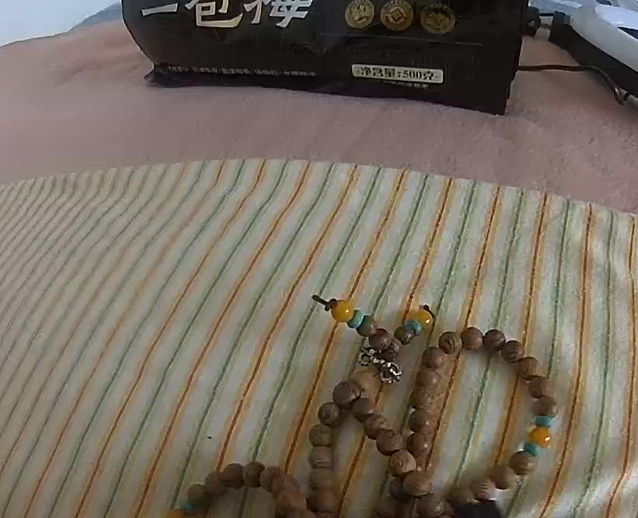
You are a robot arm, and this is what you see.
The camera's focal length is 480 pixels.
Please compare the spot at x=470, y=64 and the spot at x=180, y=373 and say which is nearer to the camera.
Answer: the spot at x=180, y=373
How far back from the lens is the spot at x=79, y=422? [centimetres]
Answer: ~13.5 cm
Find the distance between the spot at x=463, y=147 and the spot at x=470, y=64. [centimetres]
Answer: ~4.8 cm
